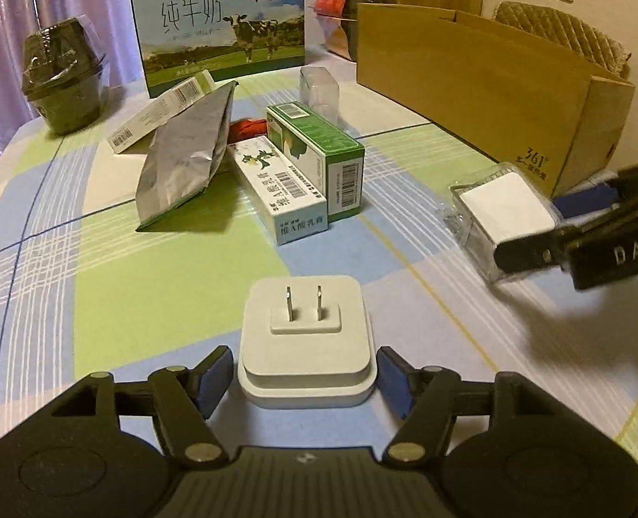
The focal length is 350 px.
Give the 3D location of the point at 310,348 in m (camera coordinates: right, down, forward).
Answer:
(-0.003, 0.036, 0.137)

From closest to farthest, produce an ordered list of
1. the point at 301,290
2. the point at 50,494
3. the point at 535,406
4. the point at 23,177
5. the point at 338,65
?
the point at 50,494
the point at 535,406
the point at 301,290
the point at 23,177
the point at 338,65

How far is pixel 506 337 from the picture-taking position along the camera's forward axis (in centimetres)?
17.7

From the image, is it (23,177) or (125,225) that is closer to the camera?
(125,225)

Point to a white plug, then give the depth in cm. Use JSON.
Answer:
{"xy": [306, 340], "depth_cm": 14.0}

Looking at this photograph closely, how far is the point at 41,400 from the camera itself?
0.462ft

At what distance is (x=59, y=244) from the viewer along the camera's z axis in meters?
0.234

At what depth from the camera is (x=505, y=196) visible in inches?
7.94

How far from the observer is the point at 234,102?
16.62 inches

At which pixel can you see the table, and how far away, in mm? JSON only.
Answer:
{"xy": [56, 299], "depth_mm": 195}

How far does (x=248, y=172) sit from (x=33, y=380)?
0.213 m

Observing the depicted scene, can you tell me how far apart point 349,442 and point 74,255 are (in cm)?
23.9

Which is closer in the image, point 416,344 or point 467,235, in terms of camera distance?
point 416,344

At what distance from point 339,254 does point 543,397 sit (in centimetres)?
16.5

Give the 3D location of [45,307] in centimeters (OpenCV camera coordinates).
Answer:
(-19.3, 3.3, 18.9)

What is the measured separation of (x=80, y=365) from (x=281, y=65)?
53.8cm

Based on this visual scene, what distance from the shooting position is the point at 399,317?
0.624ft

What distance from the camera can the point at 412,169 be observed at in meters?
0.302

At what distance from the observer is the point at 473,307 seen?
0.193 m
